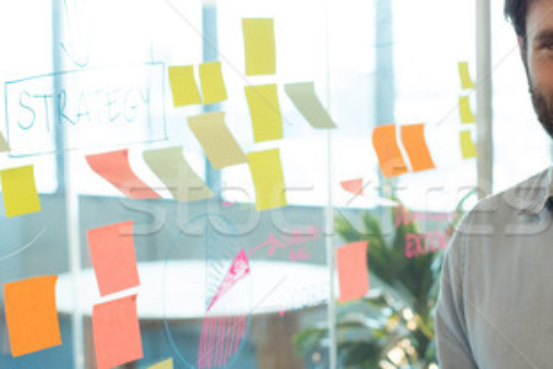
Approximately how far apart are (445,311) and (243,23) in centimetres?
49

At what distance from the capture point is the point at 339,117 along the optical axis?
4.71 feet

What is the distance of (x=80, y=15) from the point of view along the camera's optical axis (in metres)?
1.08

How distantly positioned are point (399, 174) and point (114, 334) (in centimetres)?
62

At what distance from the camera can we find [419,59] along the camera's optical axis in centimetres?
157

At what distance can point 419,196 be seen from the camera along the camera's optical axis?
5.32 feet

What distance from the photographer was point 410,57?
1.56 metres

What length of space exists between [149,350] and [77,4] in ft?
1.37

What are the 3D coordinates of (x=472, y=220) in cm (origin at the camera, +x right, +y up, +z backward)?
(20, -4, -98)

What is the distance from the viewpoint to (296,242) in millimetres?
1377

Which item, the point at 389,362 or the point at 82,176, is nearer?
the point at 82,176

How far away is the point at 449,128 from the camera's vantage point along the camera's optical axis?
1.66 m

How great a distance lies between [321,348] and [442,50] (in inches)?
21.4

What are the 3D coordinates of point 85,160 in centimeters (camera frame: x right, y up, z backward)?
(-21, 3, -109)

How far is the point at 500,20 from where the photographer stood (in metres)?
1.70

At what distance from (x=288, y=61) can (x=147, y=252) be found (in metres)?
0.34

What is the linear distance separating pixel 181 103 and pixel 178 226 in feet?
0.50

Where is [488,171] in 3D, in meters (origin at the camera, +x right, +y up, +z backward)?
(0.40, 0.03, -1.76)

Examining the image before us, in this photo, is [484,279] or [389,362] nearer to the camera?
[484,279]

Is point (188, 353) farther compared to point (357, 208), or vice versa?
point (357, 208)

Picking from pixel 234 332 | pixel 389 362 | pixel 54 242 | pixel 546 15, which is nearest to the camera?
pixel 546 15

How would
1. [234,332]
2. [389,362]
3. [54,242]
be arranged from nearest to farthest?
[54,242], [234,332], [389,362]

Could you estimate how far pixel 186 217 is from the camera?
1221 millimetres
